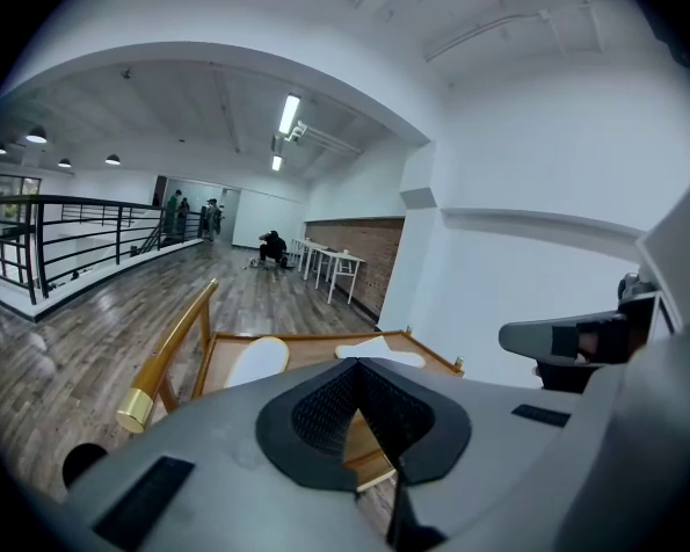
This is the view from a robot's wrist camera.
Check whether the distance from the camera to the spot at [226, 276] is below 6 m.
Yes
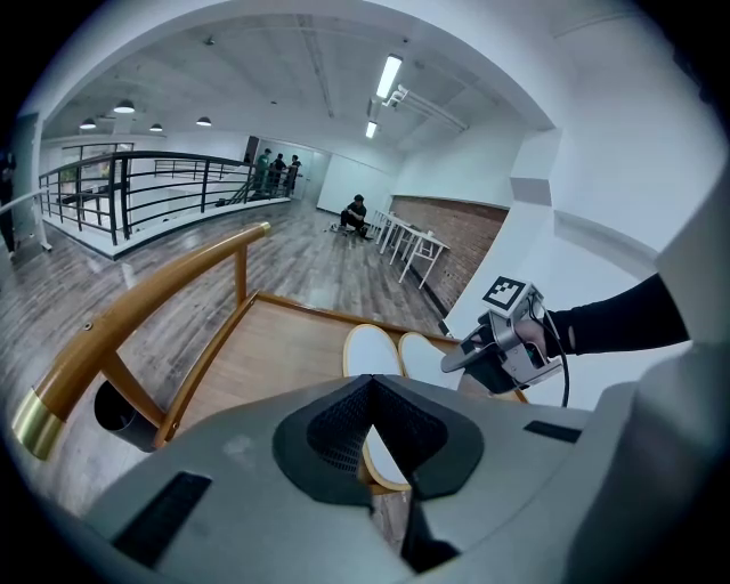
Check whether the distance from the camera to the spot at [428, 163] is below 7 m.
Yes
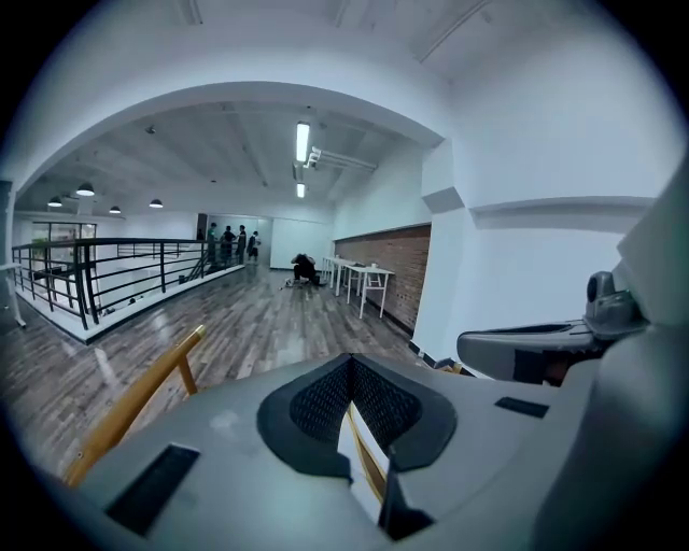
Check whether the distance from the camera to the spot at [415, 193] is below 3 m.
Yes
